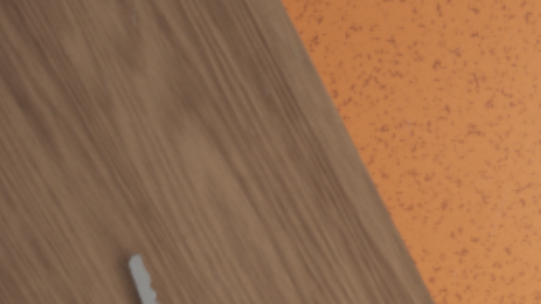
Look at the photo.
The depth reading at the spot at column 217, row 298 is 33.7 centimetres.
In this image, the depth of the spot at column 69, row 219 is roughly 33.2 centimetres.
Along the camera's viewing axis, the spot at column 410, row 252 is 33.3 centimetres out.
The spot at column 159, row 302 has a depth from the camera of 33.8 centimetres.
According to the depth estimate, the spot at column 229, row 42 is 31.9 centimetres from the camera.
